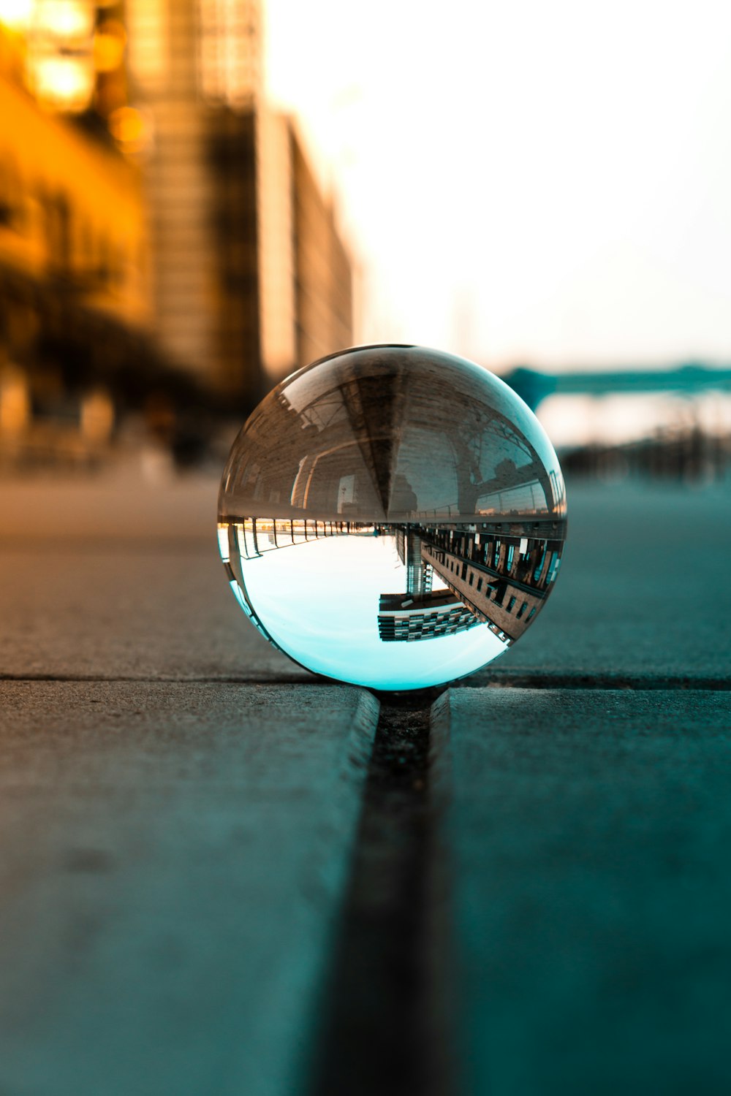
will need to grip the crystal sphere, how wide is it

3.1 inches

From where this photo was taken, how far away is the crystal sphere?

12.7 inches

